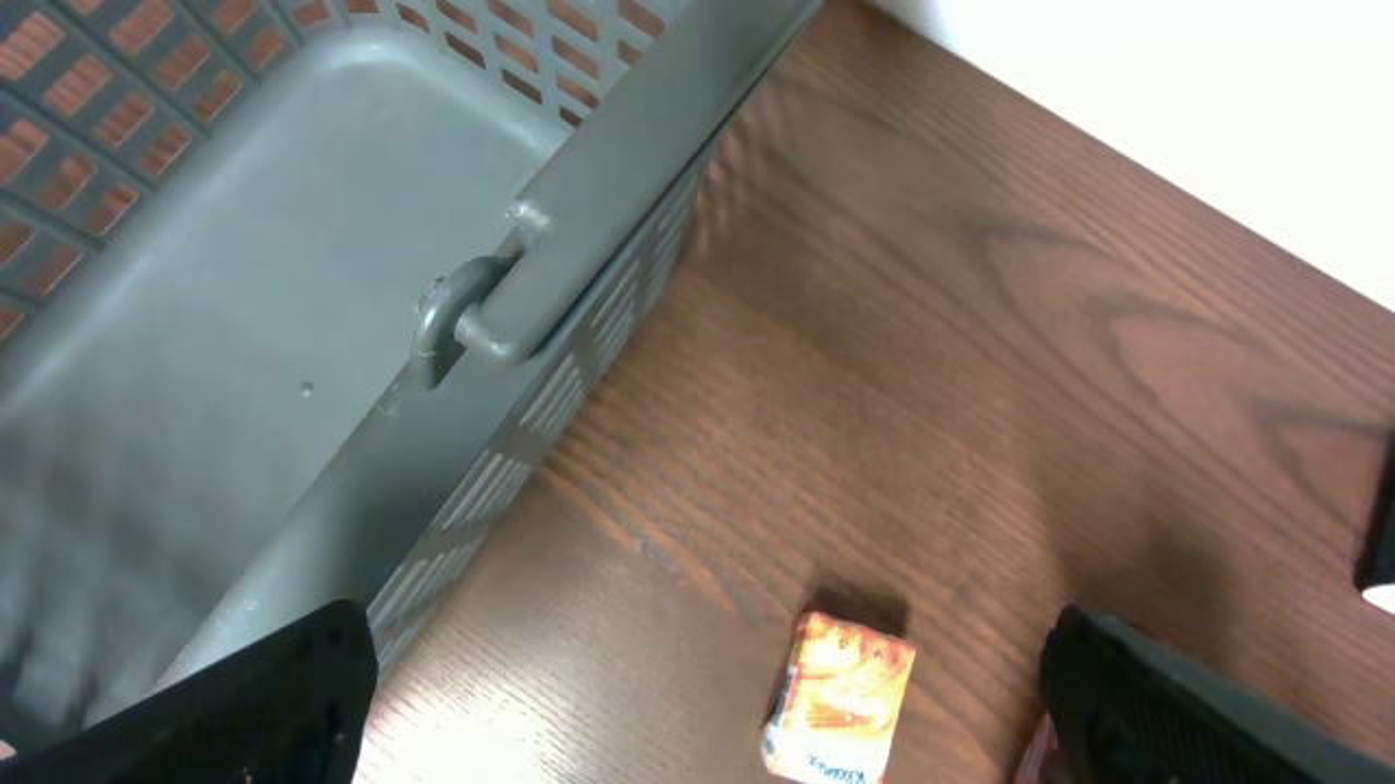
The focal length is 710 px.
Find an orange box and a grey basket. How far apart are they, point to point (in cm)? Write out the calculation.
Orange box: at (831, 728), depth ≈ 32.2 cm
Grey basket: at (288, 410), depth ≈ 35.9 cm
Difference in the image plane ≈ 30.6 cm
Depth difference = 35.9 − 32.2 = 3.7 cm
Distance = √(difference in the image plane² + depth difference²) = √(30.6² + 3.7²) = 30.8 cm
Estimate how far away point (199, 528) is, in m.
0.34
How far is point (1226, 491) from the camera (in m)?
0.39
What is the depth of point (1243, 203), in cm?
40.9
